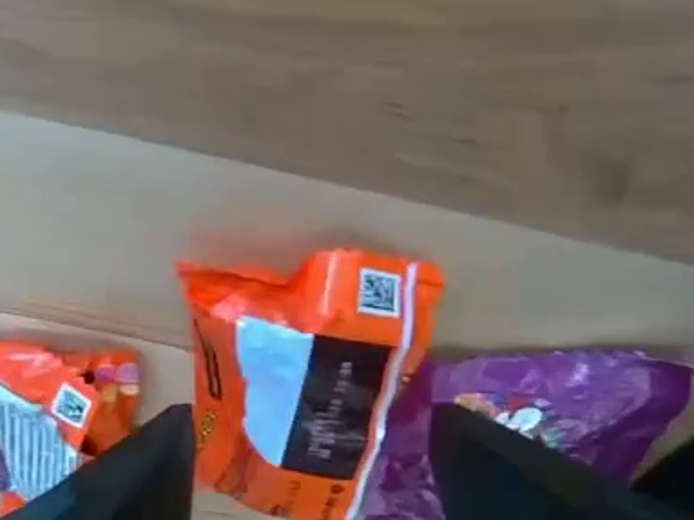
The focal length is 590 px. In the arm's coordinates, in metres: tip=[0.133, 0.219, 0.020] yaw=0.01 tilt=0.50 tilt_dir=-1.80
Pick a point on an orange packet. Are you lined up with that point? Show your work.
Orange packet: at (308, 385)
Where the gripper would land: (330, 399)
Gap right in the image ≈ -0.004 m
Gap up in the image ≈ 0.003 m
Image right, in the arm's axes = (cos(yaw), sin(yaw)) = (cos(0.01), sin(0.01)) = (1.000, 0.010)
Image up, in the arm's axes = (-sin(yaw), cos(yaw)) = (-0.010, 1.000)
Move = gap right × image right + gap up × image up = -0.004 × (1.000, 0.010) + 0.003 × (-0.010, 1.000) = (-0.004, 0.003) m
Target = tip + move = (0.133, 0.219) + (-0.004, 0.003) = (0.129, 0.222) m
Distance to move = √((-0.004)² + 0.003²) = 0.005 m
Lined up (within 0.02 m)? 0.005 < 0.02, so yes
